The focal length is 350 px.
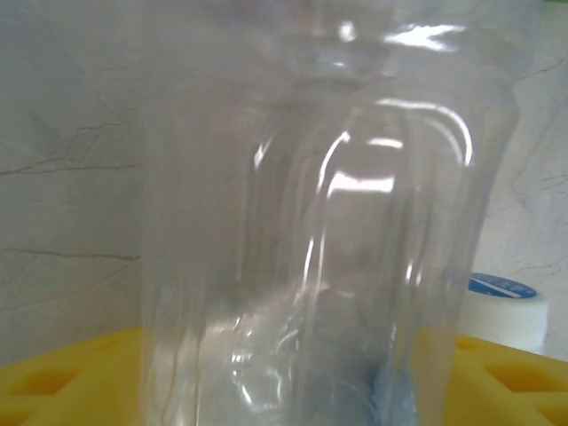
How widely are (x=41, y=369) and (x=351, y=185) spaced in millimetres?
96

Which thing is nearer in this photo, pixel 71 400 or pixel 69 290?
pixel 71 400

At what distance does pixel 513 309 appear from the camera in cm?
9.3

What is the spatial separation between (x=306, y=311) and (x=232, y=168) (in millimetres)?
55

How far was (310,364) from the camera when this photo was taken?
124mm

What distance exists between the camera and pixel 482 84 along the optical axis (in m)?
0.134

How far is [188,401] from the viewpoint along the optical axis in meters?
0.109

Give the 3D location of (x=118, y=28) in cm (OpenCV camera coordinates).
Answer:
(-3.9, -4.5, 8.3)

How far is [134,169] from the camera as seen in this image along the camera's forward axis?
90mm

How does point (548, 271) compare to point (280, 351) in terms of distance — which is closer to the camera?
point (280, 351)

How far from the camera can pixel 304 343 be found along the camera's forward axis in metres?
0.121

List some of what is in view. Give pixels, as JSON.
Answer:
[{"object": "clear bottle", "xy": [328, 223]}]

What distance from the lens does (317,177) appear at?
0.111 meters

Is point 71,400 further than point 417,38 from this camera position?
No

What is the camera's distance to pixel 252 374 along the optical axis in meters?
0.116

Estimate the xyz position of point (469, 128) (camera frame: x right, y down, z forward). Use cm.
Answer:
(7.4, -3.3, 13.4)

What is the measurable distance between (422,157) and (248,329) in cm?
8.7

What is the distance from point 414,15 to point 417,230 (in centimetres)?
7.5
